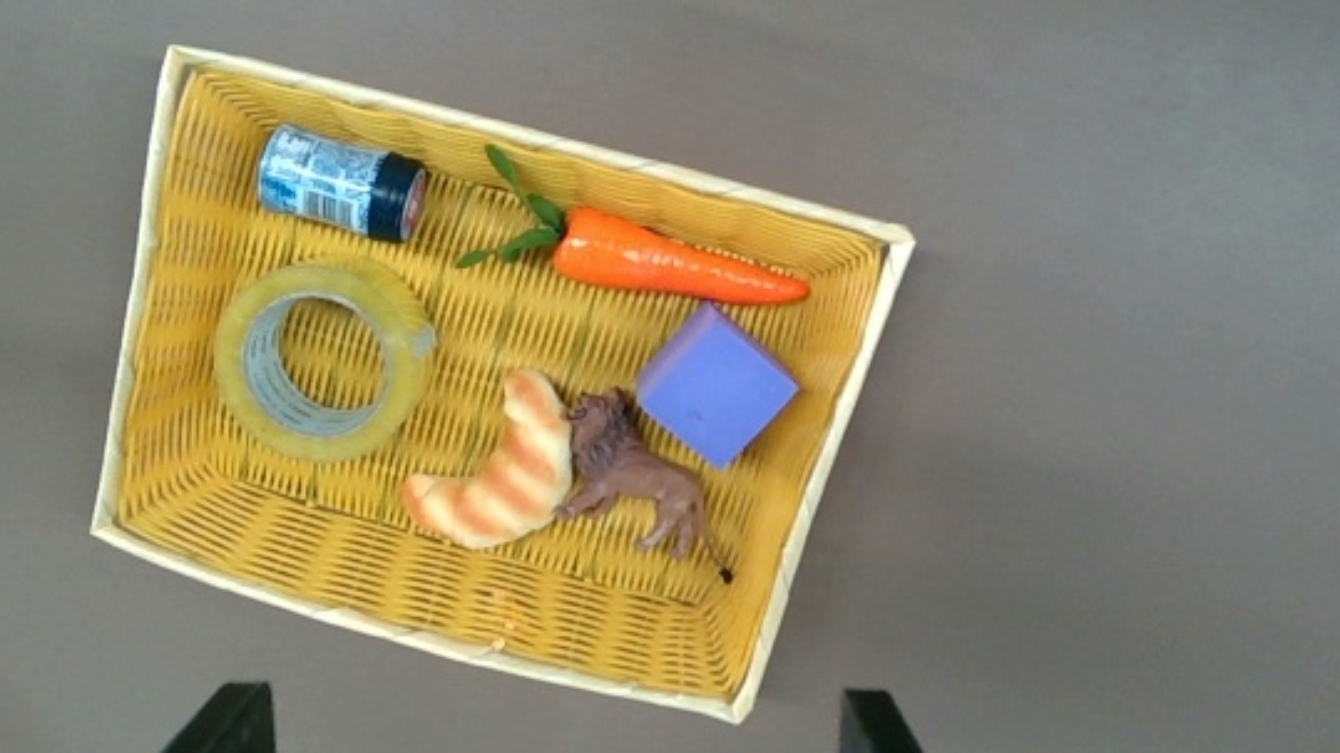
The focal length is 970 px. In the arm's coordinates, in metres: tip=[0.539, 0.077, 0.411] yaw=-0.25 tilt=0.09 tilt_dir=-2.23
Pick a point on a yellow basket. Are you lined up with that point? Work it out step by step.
Yellow basket: pixel (503, 632)
Going straight down, the gripper lands at: (628, 329)
Gap right in the picture ≈ -0.071 m
Gap up in the picture ≈ -0.164 m
Picture right, in the arm's axes = (cos(yaw), sin(yaw)) = (cos(-0.25), sin(-0.25)) = (0.969, -0.247)
Picture up, in the arm's axes = (-sin(yaw), cos(yaw)) = (0.247, 0.969)
Move = gap right · picture right + gap up · picture up = -0.071 · (0.969, -0.247) + (-0.164) · (0.247, 0.969) = (-0.109, -0.141) m
New position = tip + move = (0.539, 0.077) + (-0.109, -0.141) = (0.430, -0.064) m
Distance to move = √((-0.109)² + (-0.141)²) = 0.178 m
Lined up (within 0.02 m)? 0.178 ≥ 0.02, so no
